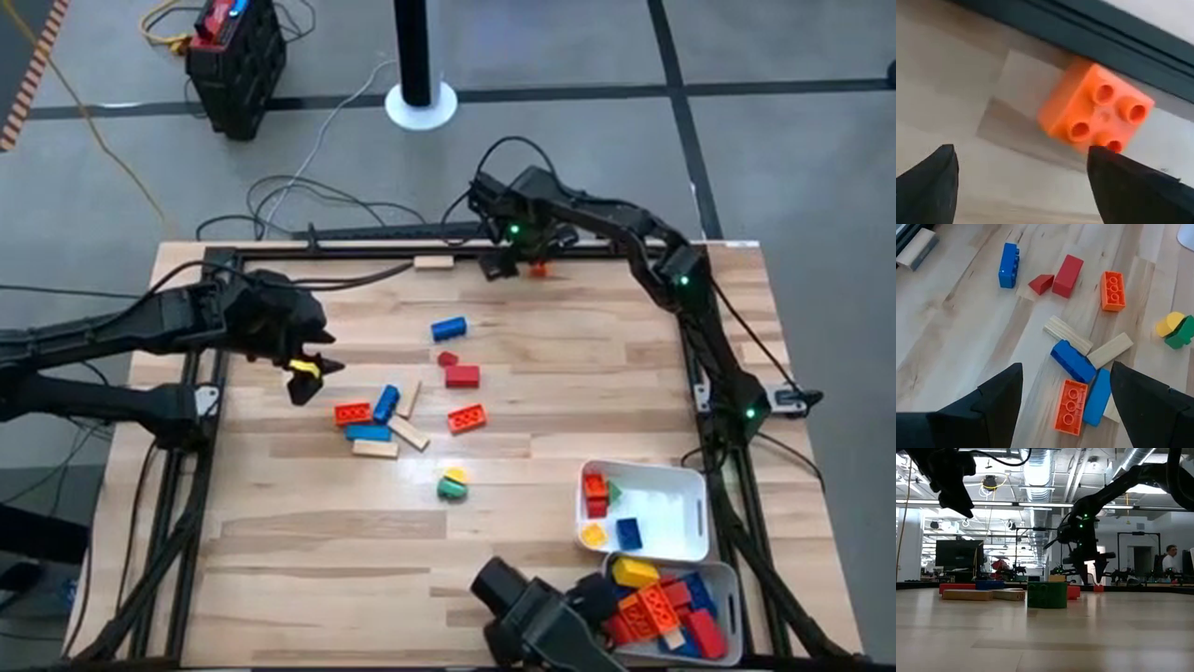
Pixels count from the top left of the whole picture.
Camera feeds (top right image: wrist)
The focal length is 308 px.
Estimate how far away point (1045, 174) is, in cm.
15.0
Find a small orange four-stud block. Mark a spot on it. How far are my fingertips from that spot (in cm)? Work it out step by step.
Where the fingertips would meet: pixel (1030, 159), depth ≈ 10.9 cm
Small orange four-stud block: pixel (1097, 109), depth ≈ 12.0 cm
Ahead = object depth - fingertip depth = 12.0 - 10.9 = 1.1 cm
Right of the fingertips ≈ 2.8 cm
Down from the fingertips ≈ -1.8 cm
Total distance = √(ahead² + right² + down²) = √(1.1² + 2.8² + (-1.8)²) = 3.5 cm
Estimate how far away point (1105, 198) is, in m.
0.10
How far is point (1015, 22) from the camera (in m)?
0.11
